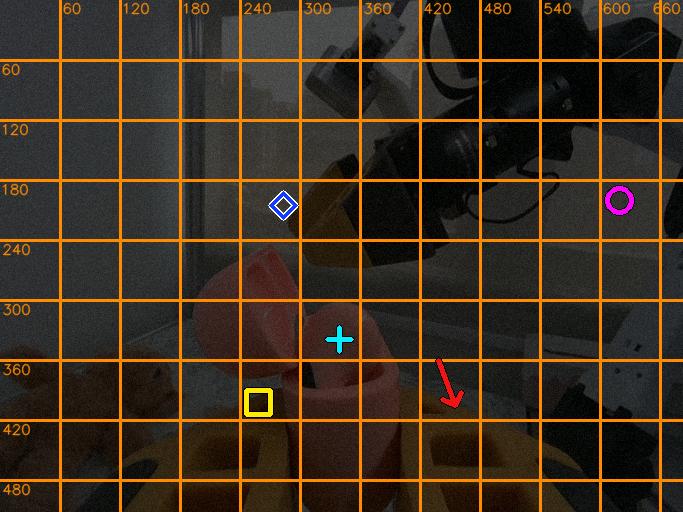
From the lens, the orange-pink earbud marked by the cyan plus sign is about 0.074 m away.
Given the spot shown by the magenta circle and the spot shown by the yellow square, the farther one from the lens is the spot shown by the magenta circle.
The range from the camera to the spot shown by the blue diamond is 0.923 m.
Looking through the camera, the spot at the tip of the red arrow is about 0.081 m away.
